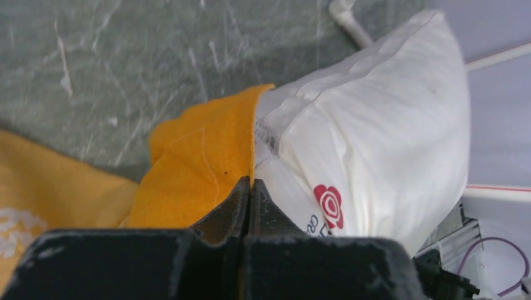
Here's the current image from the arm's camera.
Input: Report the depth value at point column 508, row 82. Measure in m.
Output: It's roughly 0.639 meters from the lens.
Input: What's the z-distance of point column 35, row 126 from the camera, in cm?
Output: The camera is 36.8 centimeters from point column 35, row 126.
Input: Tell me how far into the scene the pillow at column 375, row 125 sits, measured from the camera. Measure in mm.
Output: The pillow at column 375, row 125 sits about 307 millimeters away.
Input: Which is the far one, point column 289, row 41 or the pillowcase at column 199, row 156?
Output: It's point column 289, row 41.
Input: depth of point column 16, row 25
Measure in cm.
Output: 36.4 centimeters from the camera.
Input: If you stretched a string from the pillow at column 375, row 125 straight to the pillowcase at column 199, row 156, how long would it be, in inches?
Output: I get 8.3 inches.
